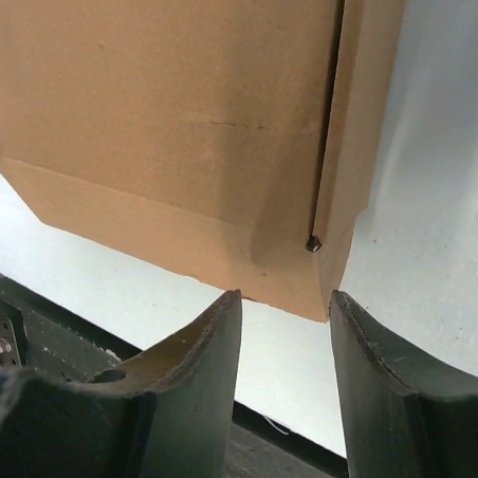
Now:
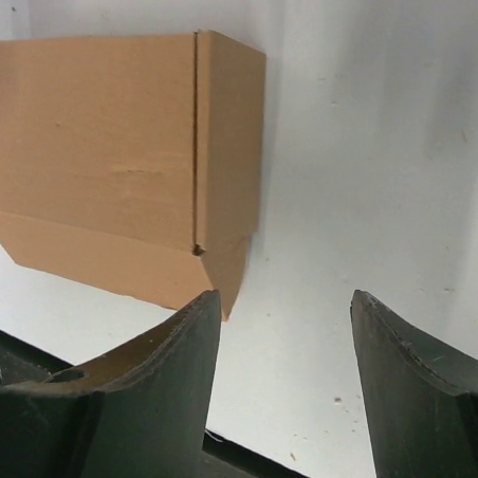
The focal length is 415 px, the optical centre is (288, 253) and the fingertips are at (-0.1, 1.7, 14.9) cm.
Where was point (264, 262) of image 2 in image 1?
[371, 244]
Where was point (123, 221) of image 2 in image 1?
[199, 192]
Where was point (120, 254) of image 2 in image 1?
[188, 232]
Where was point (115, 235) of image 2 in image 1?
[186, 209]
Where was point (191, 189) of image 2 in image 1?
[316, 159]
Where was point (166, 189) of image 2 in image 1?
[273, 155]
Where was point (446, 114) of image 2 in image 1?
out of view
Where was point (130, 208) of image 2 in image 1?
[211, 176]
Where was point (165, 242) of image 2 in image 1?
[262, 227]
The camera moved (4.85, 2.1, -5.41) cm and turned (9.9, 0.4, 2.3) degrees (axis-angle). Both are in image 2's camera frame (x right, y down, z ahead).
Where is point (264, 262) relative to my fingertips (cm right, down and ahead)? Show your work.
Match in image 1: (371, 244)
Lens distortion: small
Without the rotation = (371, 244) rotated by (-9.9, -0.4, -2.3) degrees = (370, 313)
Shift in x = 370 − 264 = 106 px
Pixels from centre = 370 − 288 = 82 px
Depth = (focal length × move right − pixels from centre × move ahead) ÷ shift = (415 × 4.85 − 82 × (-5.41)) ÷ 106 = (2012.75 − (-443.62)) ÷ 106 = 2456.37 ÷ 106 = 23.2 cm
Right of the camera = (x − centre x) × depth ÷ focal length = (264 − 288) × 23.2 ÷ 415 = -1.3 cm
Down from the camera = (y − centre y) × depth ÷ focal length = (262 − 253) × 23.2 ÷ 415 = 0.5 cm
From the fingertips = (right, down, depth) − fingertips = (-1.3, 0.5, 23.2) − (-0.1, 1.7, 14.9) = (-1.2, -1.2, 8.3) cm
If I closed now, would that point be between the fingertips? no
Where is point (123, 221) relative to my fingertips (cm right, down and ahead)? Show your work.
Match in image 1: (199, 192)
Lens distortion: small
Without the rotation = (199, 192) rotated by (-9.9, -0.4, -2.3) degrees = (196, 268)
Shift in x = 196 − 123 = 73 px
Pixels from centre = 196 − 288 = -92 px
Depth = (focal length × move right − pixels from centre × move ahead) ÷ shift = (415 × 4.85 − (-92) × (-5.41)) ÷ 73 = (2012.75 − 497.72) ÷ 73 = 1515.03 ÷ 73 = 20.8 cm
Right of the camera = (x − centre x) × depth ÷ focal length = (123 − 288) × 20.8 ÷ 415 = -8.3 cm
Down from the camera = (y − centre y) × depth ÷ focal length = (221 − 253) × 20.8 ÷ 415 = -1.6 cm
From the fingertips = (right, down, depth) − fingertips = (-8.3, -1.6, 20.8) − (-0.1, 1.7, 14.9) = (-8.2, -3.3, 5.9) cm
If I closed now, would that point be between the fingertips? no
